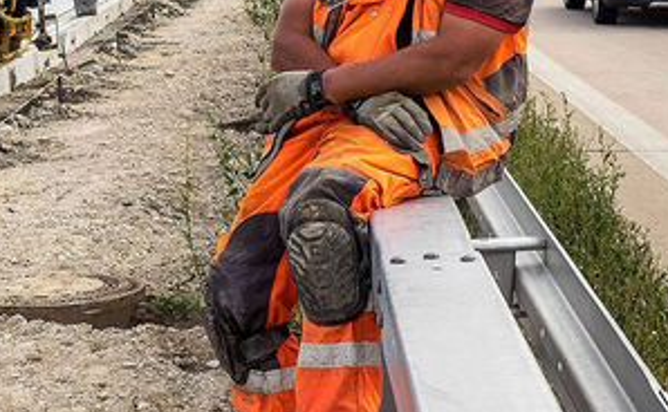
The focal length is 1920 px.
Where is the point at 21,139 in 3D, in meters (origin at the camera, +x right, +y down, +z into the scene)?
(-2.15, -0.45, 13.12)

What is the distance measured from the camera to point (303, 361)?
15.1 feet

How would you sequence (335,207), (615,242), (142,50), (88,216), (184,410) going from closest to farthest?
(335,207), (184,410), (615,242), (88,216), (142,50)

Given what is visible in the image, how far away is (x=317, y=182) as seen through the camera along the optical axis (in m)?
4.59

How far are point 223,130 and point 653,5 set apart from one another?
10.6 metres

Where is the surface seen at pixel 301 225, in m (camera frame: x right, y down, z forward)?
(-0.08, 0.04, 4.50)

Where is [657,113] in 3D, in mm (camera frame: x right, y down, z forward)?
(2492, -719, 14889)

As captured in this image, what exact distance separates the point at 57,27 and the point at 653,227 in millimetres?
9853

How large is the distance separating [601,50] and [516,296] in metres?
15.2

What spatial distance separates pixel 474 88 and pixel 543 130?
5.33 metres

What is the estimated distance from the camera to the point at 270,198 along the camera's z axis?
4.85 meters

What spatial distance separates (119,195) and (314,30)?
216 inches

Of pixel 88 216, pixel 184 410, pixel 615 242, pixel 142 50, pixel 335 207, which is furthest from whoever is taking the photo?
pixel 142 50

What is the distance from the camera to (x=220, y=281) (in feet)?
15.7

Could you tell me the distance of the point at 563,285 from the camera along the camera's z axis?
4.92 m

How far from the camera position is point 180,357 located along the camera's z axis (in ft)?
23.4

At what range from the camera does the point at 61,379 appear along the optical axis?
686cm

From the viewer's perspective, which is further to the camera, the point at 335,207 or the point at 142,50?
the point at 142,50

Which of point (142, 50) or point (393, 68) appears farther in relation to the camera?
point (142, 50)

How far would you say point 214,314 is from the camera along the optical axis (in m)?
4.79

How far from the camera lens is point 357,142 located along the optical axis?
4.83 meters

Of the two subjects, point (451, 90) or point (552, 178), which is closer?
point (451, 90)

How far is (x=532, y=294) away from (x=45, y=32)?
13341mm
